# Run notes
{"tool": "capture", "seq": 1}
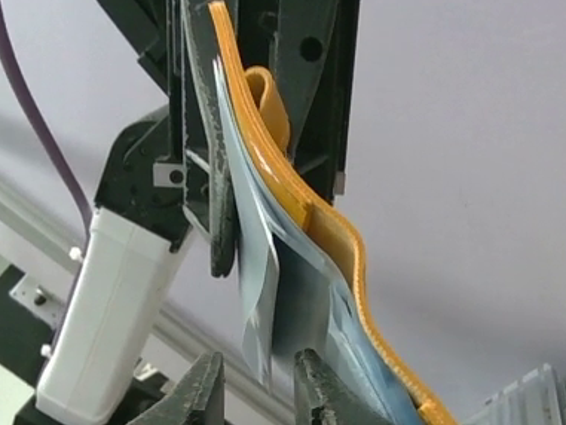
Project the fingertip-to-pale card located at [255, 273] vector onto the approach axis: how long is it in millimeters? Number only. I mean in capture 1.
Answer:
15
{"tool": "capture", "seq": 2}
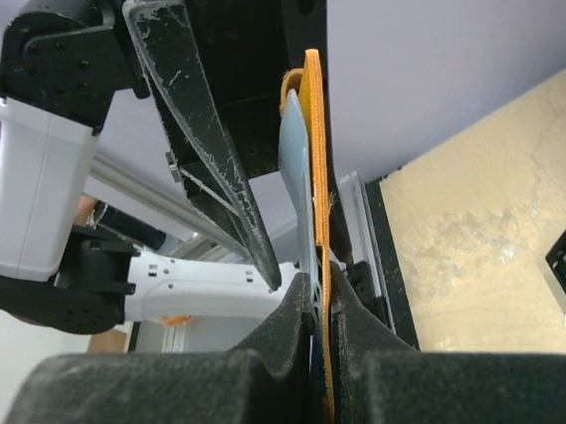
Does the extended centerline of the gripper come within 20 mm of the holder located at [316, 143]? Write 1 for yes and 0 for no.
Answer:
0
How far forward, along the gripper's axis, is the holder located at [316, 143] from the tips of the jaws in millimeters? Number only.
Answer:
16
